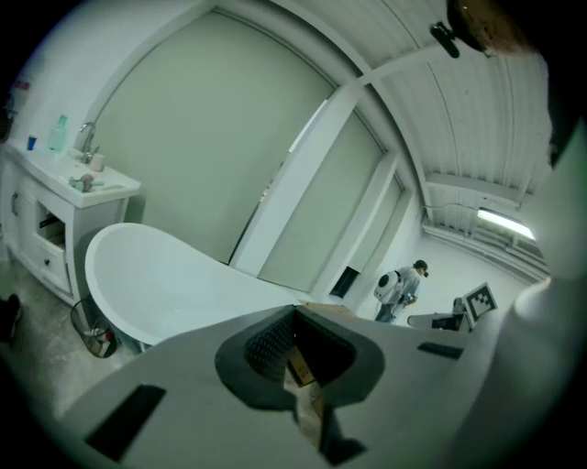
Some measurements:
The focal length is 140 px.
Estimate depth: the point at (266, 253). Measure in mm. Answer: It's about 1207 mm away.
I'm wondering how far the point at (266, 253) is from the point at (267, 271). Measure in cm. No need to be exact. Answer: That's roughly 25 cm.
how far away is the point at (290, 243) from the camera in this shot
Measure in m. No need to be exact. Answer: About 1.38 m from the camera.
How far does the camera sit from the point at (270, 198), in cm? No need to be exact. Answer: 109 cm.
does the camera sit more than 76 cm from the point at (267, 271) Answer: Yes.
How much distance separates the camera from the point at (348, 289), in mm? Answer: Close to 2253 mm.
